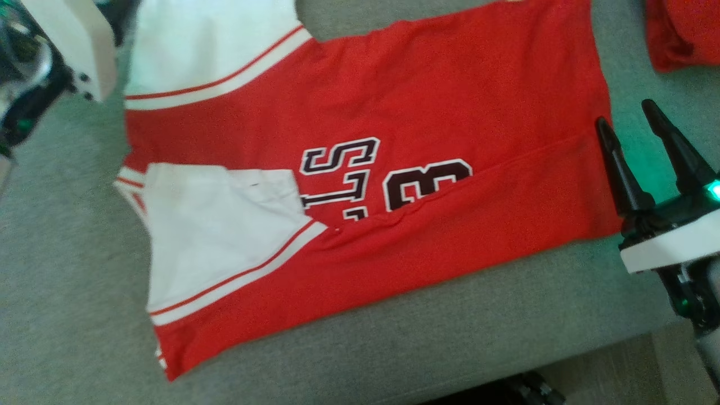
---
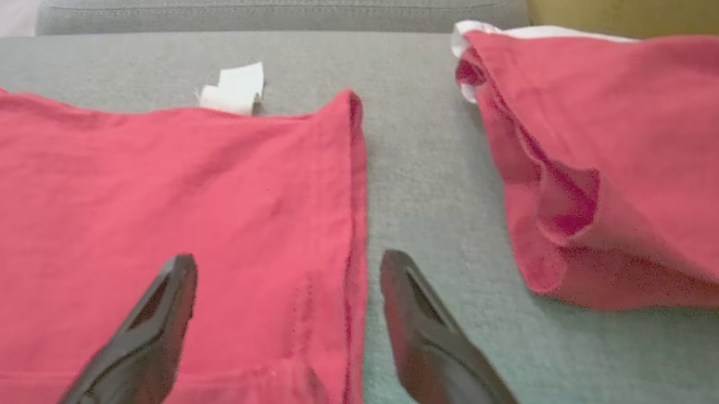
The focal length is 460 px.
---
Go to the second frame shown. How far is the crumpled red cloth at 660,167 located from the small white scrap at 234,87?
186 millimetres
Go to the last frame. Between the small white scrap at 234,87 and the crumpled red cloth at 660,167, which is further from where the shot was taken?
The small white scrap
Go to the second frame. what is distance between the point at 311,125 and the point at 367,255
71 millimetres
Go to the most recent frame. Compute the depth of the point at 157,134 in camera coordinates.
199 millimetres
